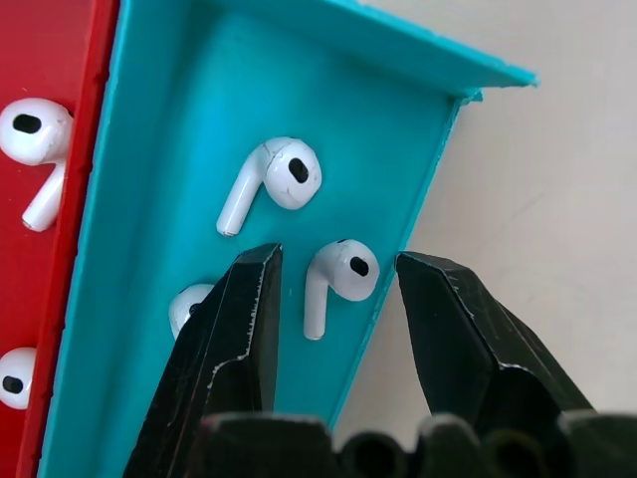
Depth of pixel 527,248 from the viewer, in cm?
11.3 cm
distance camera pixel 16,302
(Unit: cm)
10.7 cm
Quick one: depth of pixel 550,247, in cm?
11.4 cm
